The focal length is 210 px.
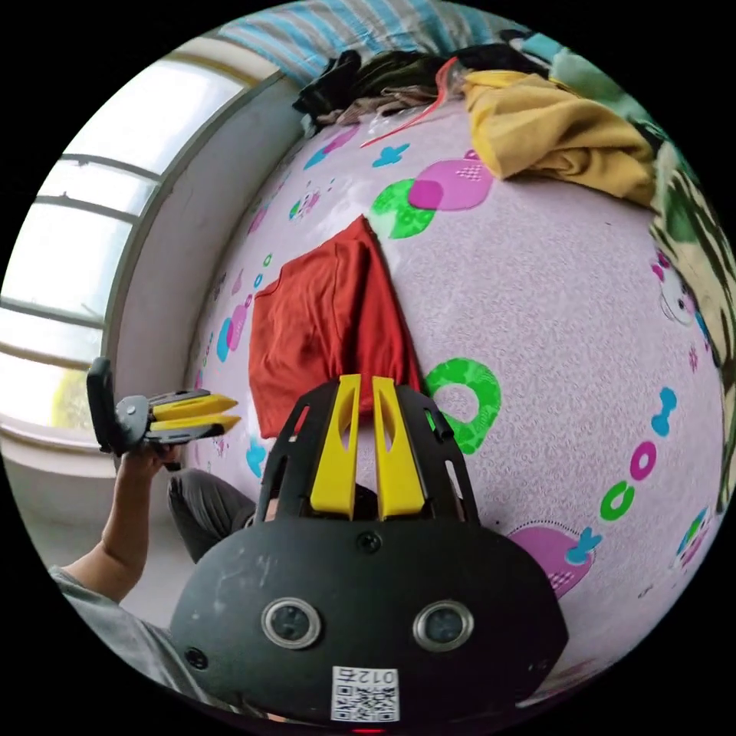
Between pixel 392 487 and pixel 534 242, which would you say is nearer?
pixel 392 487

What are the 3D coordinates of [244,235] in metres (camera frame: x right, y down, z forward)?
(-0.466, -0.517, 0.623)

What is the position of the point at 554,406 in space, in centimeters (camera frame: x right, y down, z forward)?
(15.7, 2.8, 14.0)

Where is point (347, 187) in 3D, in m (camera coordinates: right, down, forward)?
(-0.043, -0.372, 0.330)

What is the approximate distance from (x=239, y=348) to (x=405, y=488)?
1.724 feet

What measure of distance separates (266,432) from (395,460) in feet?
1.025

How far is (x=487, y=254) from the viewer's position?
18.5cm

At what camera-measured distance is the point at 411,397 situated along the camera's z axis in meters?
0.101

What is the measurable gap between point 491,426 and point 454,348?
0.266 ft

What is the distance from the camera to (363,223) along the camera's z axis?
26.9 centimetres

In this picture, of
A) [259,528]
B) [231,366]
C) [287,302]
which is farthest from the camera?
[231,366]

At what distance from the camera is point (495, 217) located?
17.9 cm

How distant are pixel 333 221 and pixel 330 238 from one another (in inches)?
1.76

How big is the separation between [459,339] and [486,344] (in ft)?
0.087

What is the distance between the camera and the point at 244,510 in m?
0.298

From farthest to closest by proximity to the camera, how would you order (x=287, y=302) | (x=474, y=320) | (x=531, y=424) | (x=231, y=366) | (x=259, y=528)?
(x=231, y=366) > (x=287, y=302) > (x=474, y=320) > (x=531, y=424) > (x=259, y=528)

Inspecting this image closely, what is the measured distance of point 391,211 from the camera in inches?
10.26

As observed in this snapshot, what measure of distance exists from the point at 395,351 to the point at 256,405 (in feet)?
0.880

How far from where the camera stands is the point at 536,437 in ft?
0.478

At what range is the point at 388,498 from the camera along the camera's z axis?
0.060m

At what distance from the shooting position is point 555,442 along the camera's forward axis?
0.443 feet

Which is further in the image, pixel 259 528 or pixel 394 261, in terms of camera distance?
pixel 394 261
